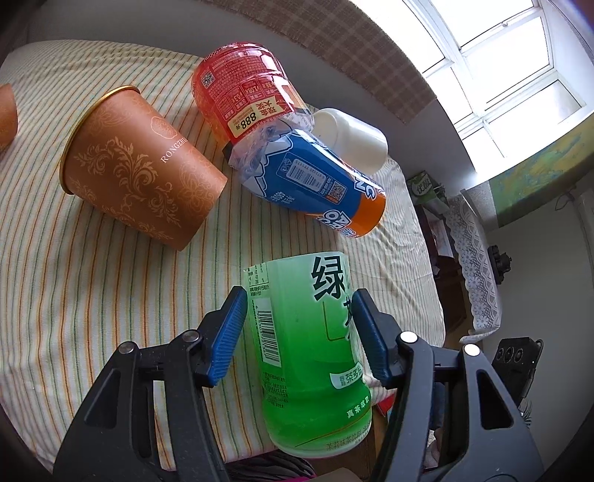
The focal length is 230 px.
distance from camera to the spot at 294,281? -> 105 mm
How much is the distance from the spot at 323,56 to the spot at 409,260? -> 387 mm
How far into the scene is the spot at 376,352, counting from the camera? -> 76 mm
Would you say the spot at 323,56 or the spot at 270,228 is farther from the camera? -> The spot at 323,56
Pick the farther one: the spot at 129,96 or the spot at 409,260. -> The spot at 409,260
